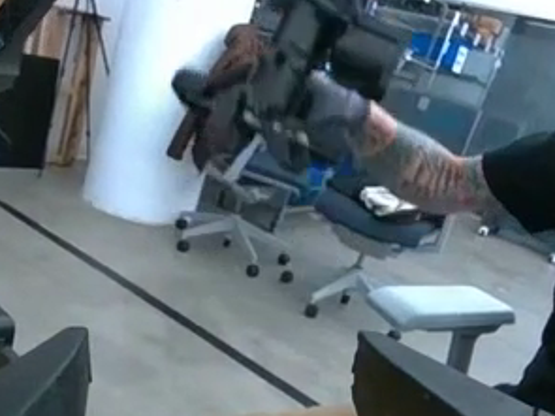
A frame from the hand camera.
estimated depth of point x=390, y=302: 0.93 m.
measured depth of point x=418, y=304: 0.92 m.
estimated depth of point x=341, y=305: 3.25 m.
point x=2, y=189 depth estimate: 3.37 m.
